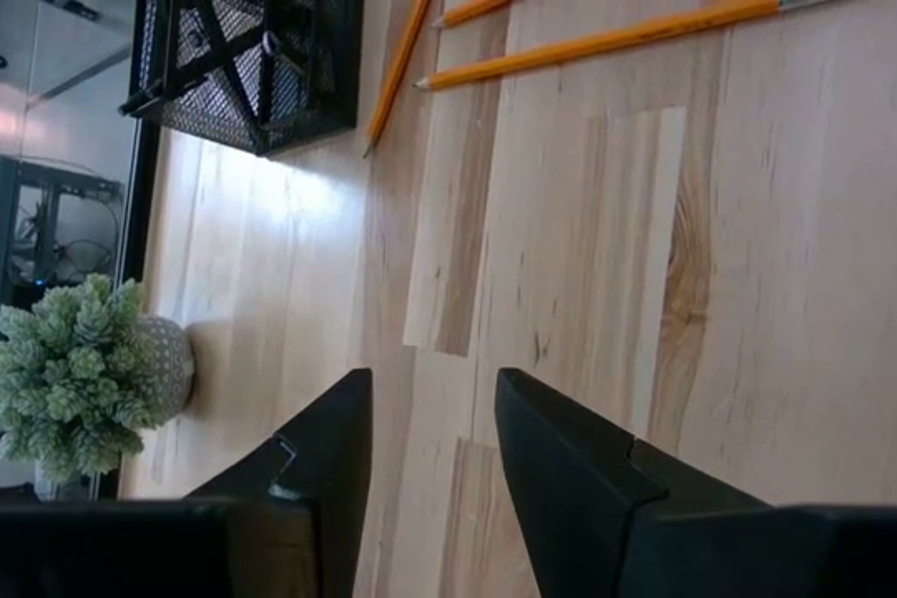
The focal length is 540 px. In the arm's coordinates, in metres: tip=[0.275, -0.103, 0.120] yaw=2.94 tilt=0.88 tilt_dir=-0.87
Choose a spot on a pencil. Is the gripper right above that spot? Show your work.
Pencil: at (670, 27)
Going straight down, the gripper lands at: (658, 392)
Offset right in the image ≈ 0.017 m
Offset up in the image ≈ 0.139 m
Image right, in the arm's axes = (cos(yaw), sin(yaw)) = (cos(2.94), sin(2.94)) = (-0.980, 0.200)
Image up, in the arm's axes = (-sin(yaw), cos(yaw)) = (-0.200, -0.980)
Move = offset right × image right + offset up × image up = 0.017 × (-0.980, 0.200) + 0.139 × (-0.200, -0.980) = (-0.044, -0.133) m
New position = tip + move = (0.275, -0.103) + (-0.044, -0.133) = (0.231, -0.236) m
Distance to move = √((-0.044)² + (-0.133)²) = 0.140 m
Lined up (within 0.02 m)? 0.140 ≥ 0.02, so no
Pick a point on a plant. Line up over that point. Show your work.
Plant: at (68, 397)
Going straight down, the gripper lands at: (658, 392)
Offset right in the image ≈ -0.338 m
Offset up in the image ≈ -0.006 m
Image right, in the arm's axes = (cos(yaw), sin(yaw)) = (cos(2.94), sin(2.94)) = (-0.980, 0.200)
Image up, in the arm's axes = (-sin(yaw), cos(yaw)) = (-0.200, -0.980)
Move = offset right × image right + offset up × image up = -0.338 × (-0.980, 0.200) + (-0.006) × (-0.200, -0.980) = (0.332, -0.062) m
New position = tip + move = (0.275, -0.103) + (0.332, -0.062) = (0.607, -0.165) m
Distance to move = √(0.332² + (-0.062)²) = 0.338 m
Lined up before the move (within 0.02 m)? 0.338 ≥ 0.02, so no
